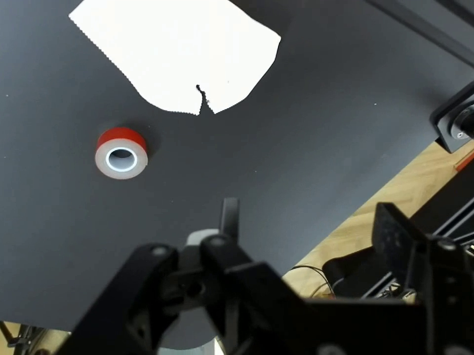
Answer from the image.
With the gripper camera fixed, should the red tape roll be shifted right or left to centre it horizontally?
right
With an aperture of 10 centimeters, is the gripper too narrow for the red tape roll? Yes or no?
no
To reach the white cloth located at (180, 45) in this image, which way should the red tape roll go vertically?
up
